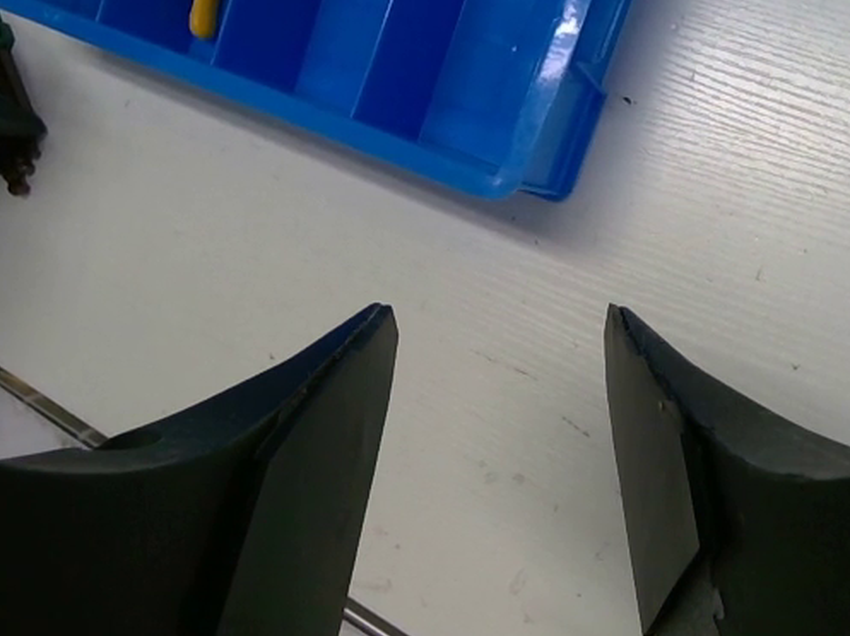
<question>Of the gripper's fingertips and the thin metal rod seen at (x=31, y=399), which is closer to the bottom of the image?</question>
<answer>the thin metal rod seen at (x=31, y=399)</answer>
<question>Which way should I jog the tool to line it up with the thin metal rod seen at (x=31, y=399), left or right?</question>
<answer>left</answer>
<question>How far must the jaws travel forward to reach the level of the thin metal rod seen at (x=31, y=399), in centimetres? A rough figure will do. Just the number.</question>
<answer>12</answer>
